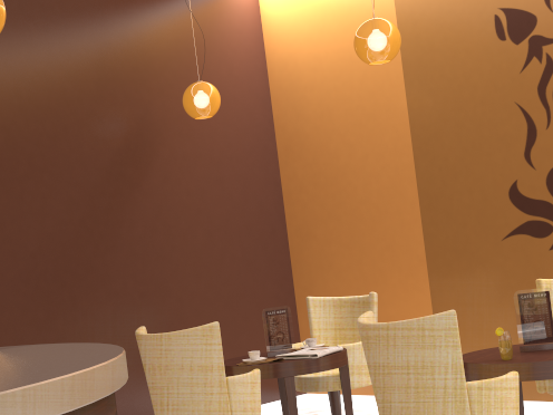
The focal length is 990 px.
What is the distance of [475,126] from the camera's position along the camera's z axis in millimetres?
7484

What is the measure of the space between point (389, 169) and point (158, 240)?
195 centimetres

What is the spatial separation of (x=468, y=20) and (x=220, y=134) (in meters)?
2.31

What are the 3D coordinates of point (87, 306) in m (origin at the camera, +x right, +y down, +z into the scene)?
(-1.42, 0.74, 7.33)

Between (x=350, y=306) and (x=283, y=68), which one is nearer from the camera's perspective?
(x=350, y=306)

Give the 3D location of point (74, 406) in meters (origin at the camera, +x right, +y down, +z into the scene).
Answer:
(-0.55, 0.55, 2.65)

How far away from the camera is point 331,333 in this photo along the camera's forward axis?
25.4 feet

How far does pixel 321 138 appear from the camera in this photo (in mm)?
8620

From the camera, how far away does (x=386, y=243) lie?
8.16 m

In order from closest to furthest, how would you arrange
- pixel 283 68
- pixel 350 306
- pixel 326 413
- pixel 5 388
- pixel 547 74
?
pixel 5 388 → pixel 547 74 → pixel 350 306 → pixel 326 413 → pixel 283 68

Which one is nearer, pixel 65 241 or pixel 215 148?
pixel 65 241

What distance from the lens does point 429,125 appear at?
779 centimetres

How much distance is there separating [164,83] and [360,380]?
9.68ft

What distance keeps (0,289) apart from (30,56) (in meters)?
1.76

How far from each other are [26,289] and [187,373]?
1.70 meters

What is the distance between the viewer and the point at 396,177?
8.05 meters

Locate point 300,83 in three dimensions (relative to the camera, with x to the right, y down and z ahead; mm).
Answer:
(203, -1084, 8775)

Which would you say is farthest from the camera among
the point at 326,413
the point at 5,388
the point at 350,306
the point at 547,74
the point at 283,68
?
the point at 283,68

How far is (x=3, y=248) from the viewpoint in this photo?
6779mm

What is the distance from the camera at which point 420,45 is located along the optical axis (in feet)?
25.6

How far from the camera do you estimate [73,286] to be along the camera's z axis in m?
7.24

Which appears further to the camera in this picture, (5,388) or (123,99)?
(123,99)

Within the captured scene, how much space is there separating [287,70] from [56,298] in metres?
3.09
